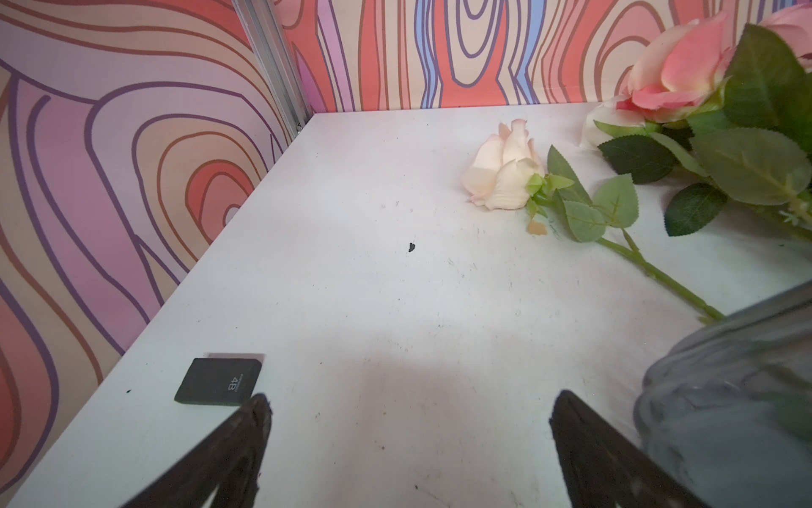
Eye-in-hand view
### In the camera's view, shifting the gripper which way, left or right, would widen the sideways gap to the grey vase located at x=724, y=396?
left

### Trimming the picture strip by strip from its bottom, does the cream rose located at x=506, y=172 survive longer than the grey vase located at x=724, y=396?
yes

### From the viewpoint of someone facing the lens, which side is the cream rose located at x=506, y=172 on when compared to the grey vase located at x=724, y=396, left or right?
right

